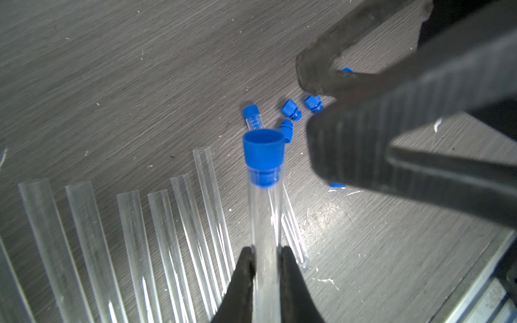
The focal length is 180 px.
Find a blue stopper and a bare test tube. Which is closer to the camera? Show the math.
Blue stopper: at (291, 112), depth: about 18.5 cm
Bare test tube: at (79, 192), depth: about 15.5 cm
Compare the depths: 15.5 < 18.5
Closer to the camera: bare test tube
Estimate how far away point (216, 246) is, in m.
0.170
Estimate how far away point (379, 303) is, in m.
0.195
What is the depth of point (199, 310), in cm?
16.3
